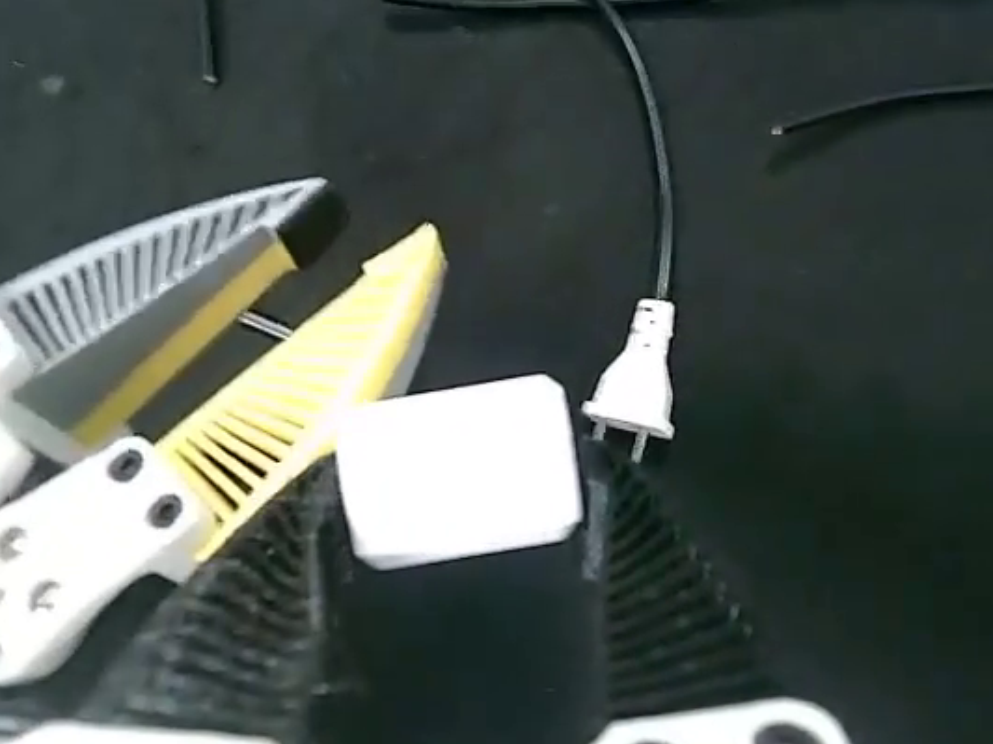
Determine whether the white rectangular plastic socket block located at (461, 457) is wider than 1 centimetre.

Yep

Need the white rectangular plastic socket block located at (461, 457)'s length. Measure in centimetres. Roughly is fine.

3

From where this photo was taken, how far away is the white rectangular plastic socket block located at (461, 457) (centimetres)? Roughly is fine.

12

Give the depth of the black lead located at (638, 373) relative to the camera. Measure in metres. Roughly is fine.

0.24

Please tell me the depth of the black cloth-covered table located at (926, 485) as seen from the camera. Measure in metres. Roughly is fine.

0.25

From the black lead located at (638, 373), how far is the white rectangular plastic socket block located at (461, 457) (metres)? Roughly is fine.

0.12

